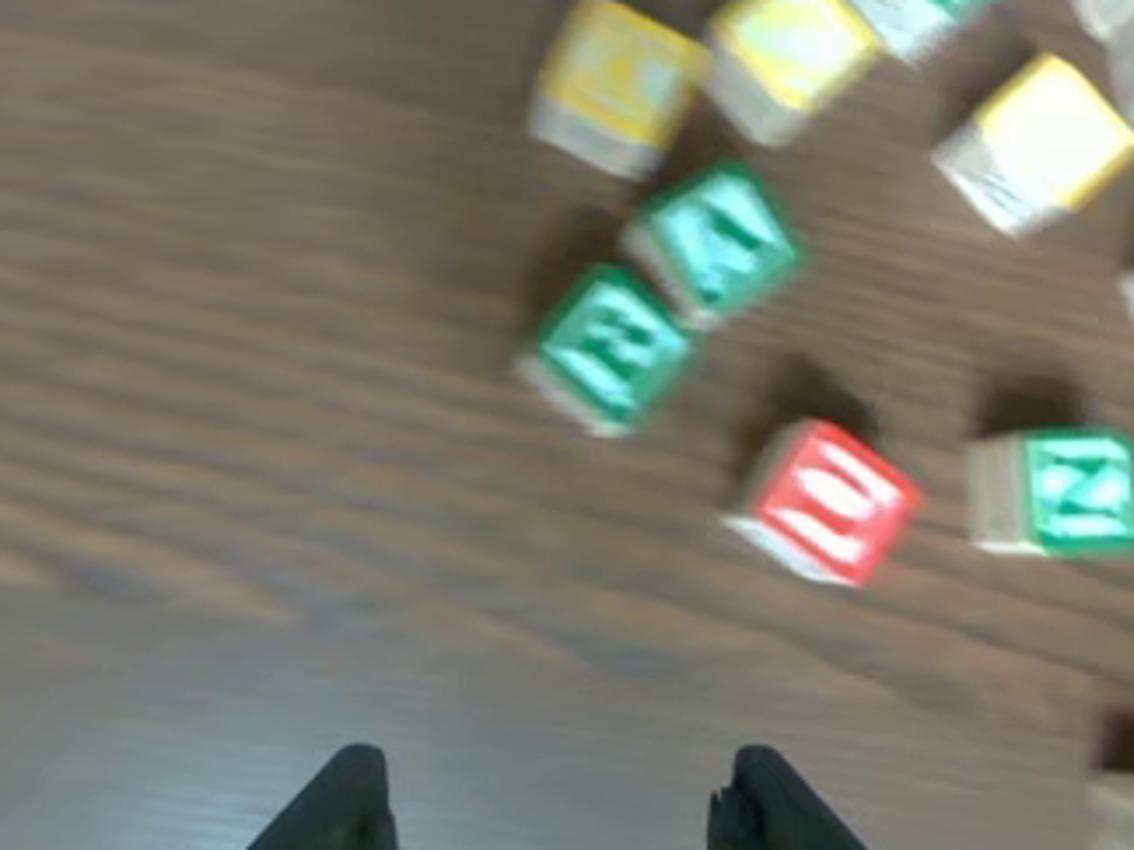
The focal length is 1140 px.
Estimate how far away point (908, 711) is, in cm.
30.4
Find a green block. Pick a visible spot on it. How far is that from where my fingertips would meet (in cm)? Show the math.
Where the fingertips would meet: at (536, 813), depth ≈ 9.5 cm
Green block: at (614, 351), depth ≈ 27.7 cm
Ahead = object depth - fingertip depth = 27.7 - 9.5 = 18.2 cm
Right of the fingertips ≈ 1.7 cm
Down from the fingertips ≈ -4.8 cm
Straight-line distance = √(ahead² + right² + down²) = √(18.2² + 1.7² + (-4.8)²) = 18.9 cm
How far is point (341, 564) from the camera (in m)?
0.294
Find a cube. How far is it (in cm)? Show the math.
Position in the image: (792, 40)
Opposite edges: (735, 1), (825, 103)
Span in the image = √((825 - 735)² + (103 - 1)²) = 136 px
True span ≈ 3.5 cm
Depth = focal length · true span / span in the image = 1140 · 3.5 / 136 = 29.3 cm
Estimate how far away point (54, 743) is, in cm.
28.3
